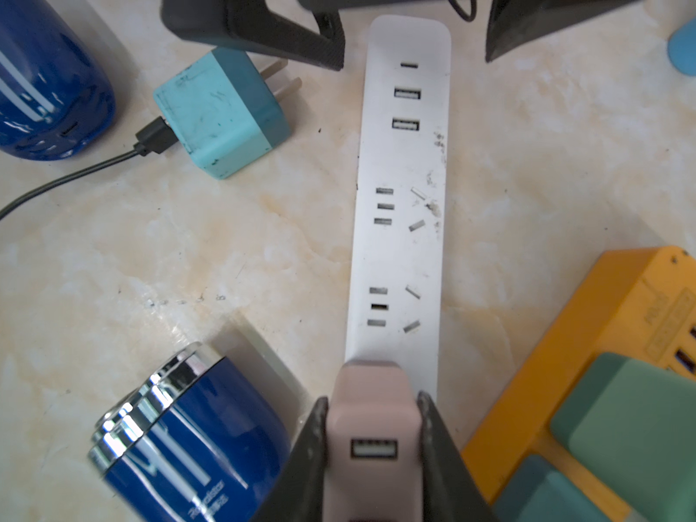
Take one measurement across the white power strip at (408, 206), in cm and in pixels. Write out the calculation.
Actual size: about 4.0 cm
Endpoints: (355, 204), (444, 208)
Size in the image = sqrt((444 - 355)^2 + (208 - 204)^2) = 89 px
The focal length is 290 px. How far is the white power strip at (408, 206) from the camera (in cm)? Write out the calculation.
Depth = focal length * actual size / size in the image = 290 * 4.0 / 89 = 13.0 cm
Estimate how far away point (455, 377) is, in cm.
15.0
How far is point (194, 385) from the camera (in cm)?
11.2
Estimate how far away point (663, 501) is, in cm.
7.7
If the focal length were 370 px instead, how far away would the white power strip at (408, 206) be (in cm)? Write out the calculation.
Depth = focal length * actual size / size in the image = 370 * 4.0 / 89 = 16.6 cm
